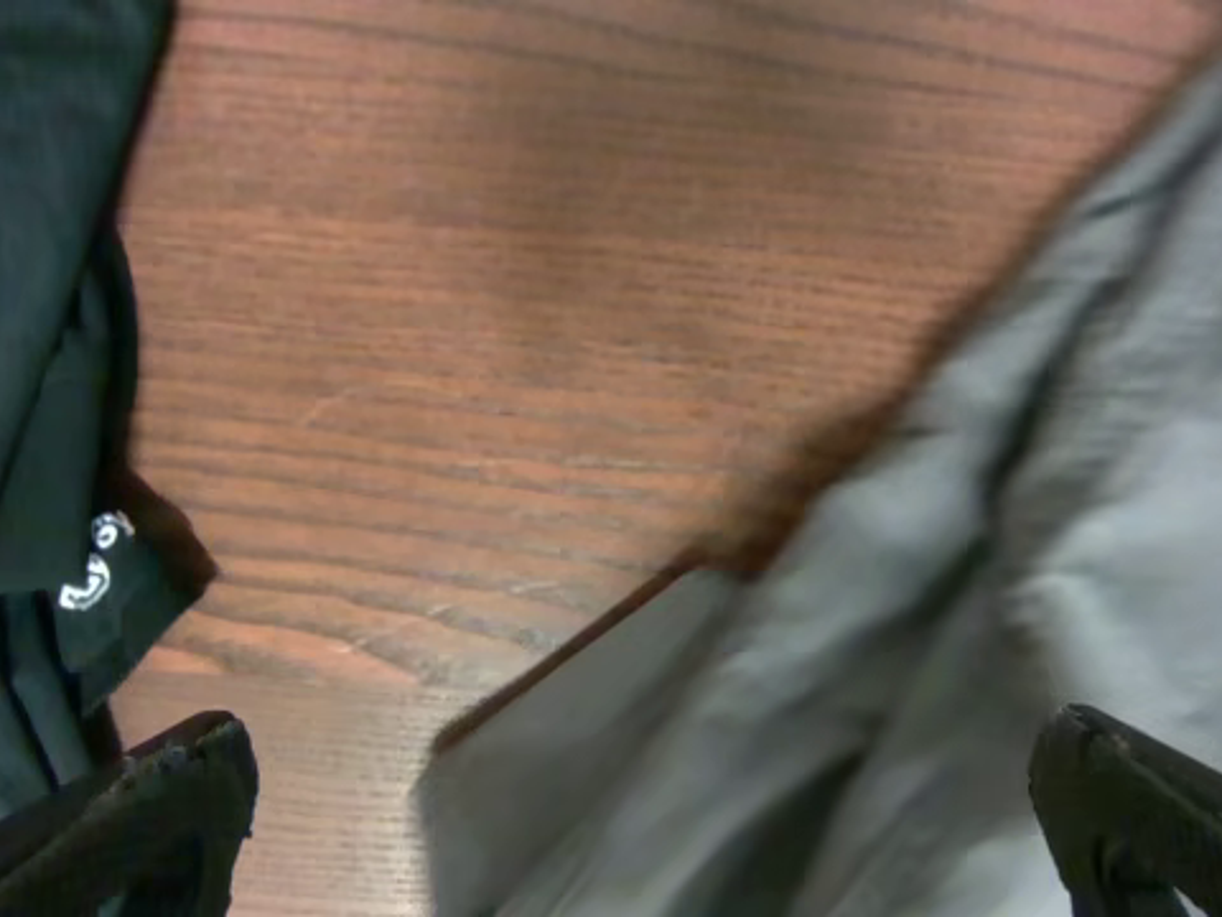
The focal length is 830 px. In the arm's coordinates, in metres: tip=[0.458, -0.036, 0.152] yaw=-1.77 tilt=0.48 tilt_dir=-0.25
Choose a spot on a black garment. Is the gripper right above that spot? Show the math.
Black garment: pixel (6, 589)
Where the gripper would land: (630, 583)
Offset right in the picture ≈ -0.176 m
Offset up in the picture ≈ -0.001 m
Picture right, in the arm's axes = (cos(yaw), sin(yaw)) = (cos(-1.77), sin(-1.77)) = (-0.198, -0.980)
Picture up, in the arm's axes = (-sin(yaw), cos(yaw)) = (0.980, -0.198)
Move = offset right × picture right + offset up × picture up = -0.176 × (-0.198, -0.980) + (-0.001) × (0.980, -0.198) = (0.034, 0.173) m
New position = tip + move = (0.458, -0.036) + (0.034, 0.173) = (0.492, 0.137) m
Length of the move = √(0.034² + 0.173²) = 0.176 m
Lined up (within 0.02 m)? 0.176 ≥ 0.02, so no
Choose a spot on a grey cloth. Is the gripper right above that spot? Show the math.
Grey cloth: pixel (1136, 533)
Where the gripper would land: (630, 583)
Offset right in the picture ≈ 0.156 m
Offset up in the picture ≈ 0.017 m
Picture right, in the arm's axes = (cos(yaw), sin(yaw)) = (cos(-1.77), sin(-1.77)) = (-0.198, -0.980)
Picture up, in the arm's axes = (-sin(yaw), cos(yaw)) = (0.980, -0.198)
Move = offset right × picture right + offset up × picture up = 0.156 × (-0.198, -0.980) + 0.017 × (0.980, -0.198) = (-0.014, -0.156) m
New position = tip + move = (0.458, -0.036) + (-0.014, -0.156) = (0.444, -0.192) m
Length of the move = √((-0.014)² + (-0.156)²) = 0.157 m
Lined up (within 0.02 m)? 0.157 ≥ 0.02, so no
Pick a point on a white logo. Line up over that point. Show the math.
White logo: pixel (113, 526)
Where the gripper would land: (630, 583)
Offset right in the picture ≈ -0.150 m
Offset up in the picture ≈ 0.017 m
Picture right, in the arm's axes = (cos(yaw), sin(yaw)) = (cos(-1.77), sin(-1.77)) = (-0.198, -0.980)
Picture up, in the arm's axes = (-sin(yaw), cos(yaw)) = (0.980, -0.198)
Move = offset right × picture right + offset up × picture up = -0.150 × (-0.198, -0.980) + 0.017 × (0.980, -0.198) = (0.046, 0.144) m
New position = tip + move = (0.458, -0.036) + (0.046, 0.144) = (0.504, 0.108) m
Length of the move = √(0.046² + 0.144²) = 0.151 m
Lined up to begin with (within 0.02 m)? 0.151 ≥ 0.02, so no
